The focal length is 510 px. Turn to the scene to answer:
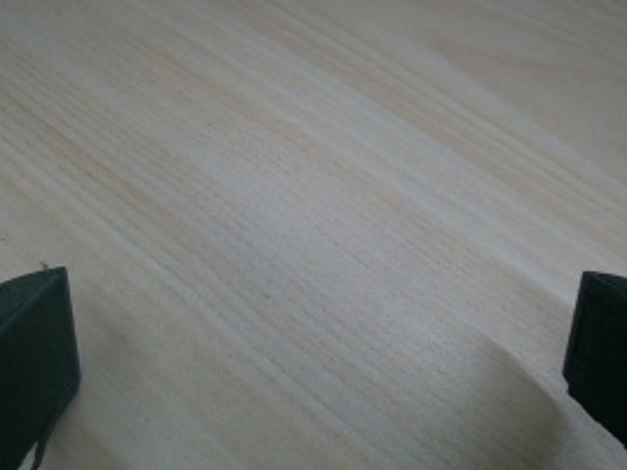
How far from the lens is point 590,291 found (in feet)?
0.287

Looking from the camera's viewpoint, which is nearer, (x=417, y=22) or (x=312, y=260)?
(x=312, y=260)

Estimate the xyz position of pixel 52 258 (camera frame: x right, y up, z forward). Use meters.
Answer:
(-0.057, -0.005, 0.107)

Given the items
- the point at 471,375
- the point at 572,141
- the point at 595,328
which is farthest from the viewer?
the point at 572,141

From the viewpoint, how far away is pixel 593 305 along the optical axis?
87 millimetres

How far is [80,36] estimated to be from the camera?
0.141 metres

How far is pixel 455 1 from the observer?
168 millimetres

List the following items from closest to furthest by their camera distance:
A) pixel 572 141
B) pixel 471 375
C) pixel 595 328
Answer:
1. pixel 595 328
2. pixel 471 375
3. pixel 572 141

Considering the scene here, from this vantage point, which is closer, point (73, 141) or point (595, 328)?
point (595, 328)

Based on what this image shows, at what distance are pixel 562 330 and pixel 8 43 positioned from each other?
0.525ft

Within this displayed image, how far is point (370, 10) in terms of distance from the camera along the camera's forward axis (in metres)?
0.161

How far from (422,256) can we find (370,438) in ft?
0.141

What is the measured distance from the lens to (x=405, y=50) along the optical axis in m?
0.154

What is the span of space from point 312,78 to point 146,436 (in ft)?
0.332

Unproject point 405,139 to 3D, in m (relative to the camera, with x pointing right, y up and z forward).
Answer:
(0.024, 0.025, 0.137)

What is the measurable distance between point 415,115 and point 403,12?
42mm

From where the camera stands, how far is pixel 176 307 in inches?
4.15

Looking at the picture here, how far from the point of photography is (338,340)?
10.7 cm

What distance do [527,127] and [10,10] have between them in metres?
0.151

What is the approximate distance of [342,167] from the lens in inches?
5.10

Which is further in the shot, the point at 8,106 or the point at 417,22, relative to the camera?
the point at 417,22

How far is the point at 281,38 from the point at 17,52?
7.4 cm

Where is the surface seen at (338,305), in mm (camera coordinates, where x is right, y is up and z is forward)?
(5, -15, 111)
